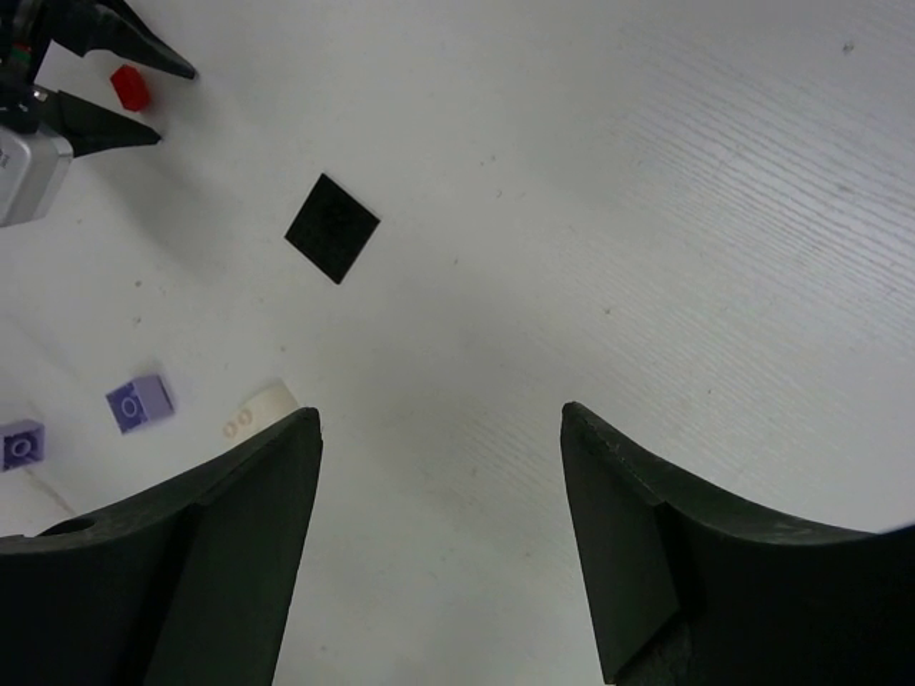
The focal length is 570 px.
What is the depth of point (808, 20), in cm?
24.7
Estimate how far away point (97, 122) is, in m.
0.332
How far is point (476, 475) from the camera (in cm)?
33.1
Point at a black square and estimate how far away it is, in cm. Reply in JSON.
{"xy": [332, 229], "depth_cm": 34.0}
